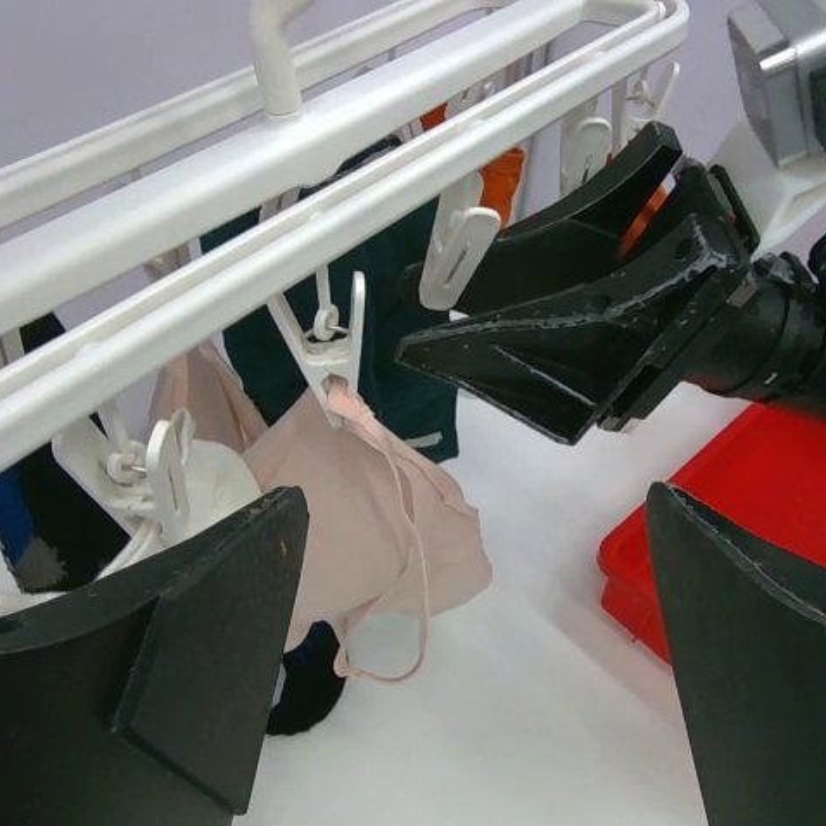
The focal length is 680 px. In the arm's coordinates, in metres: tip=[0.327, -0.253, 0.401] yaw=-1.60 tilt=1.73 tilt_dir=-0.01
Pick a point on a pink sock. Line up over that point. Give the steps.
Pink sock: pixel (356, 501)
Going straight down, the gripper lands: below the picture
Offset right in the picture ≈ -0.038 m
Offset up in the picture ≈ 0.074 m
Picture right, in the arm's axes = (cos(yaw), sin(yaw)) = (cos(-1.60), sin(-1.60)) = (-0.029, -1.000)
Picture up, in the arm's axes = (-sin(yaw), cos(yaw)) = (1.000, -0.029)
Move = offset right · picture right + offset up · picture up = -0.038 · (-0.029, -1.000) + 0.074 · (1.000, -0.029) = (0.075, 0.036) m
Target = tip + move = (0.327, -0.253) + (0.075, 0.036) = (0.402, -0.217) m
Distance to move = √(0.075² + 0.036²) = 0.083 m
Lined up to begin with (within 0.02 m)? 0.083 ≥ 0.02, so no
